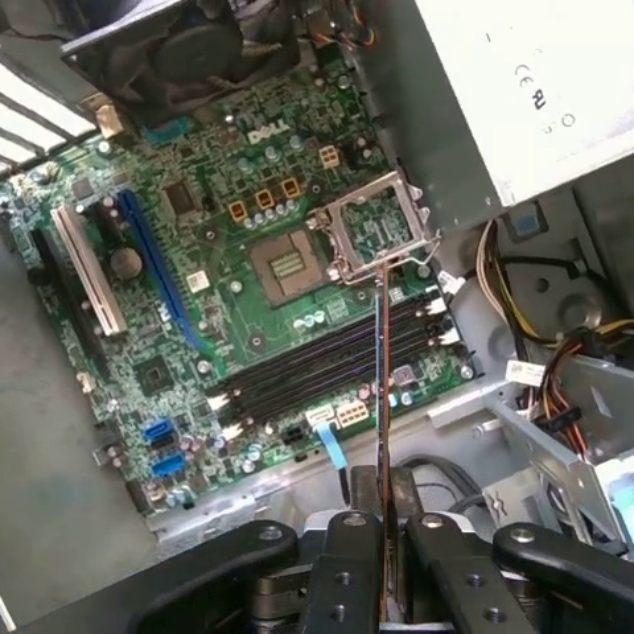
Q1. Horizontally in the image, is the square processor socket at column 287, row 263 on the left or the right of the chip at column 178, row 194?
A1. right

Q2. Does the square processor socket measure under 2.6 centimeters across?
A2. no

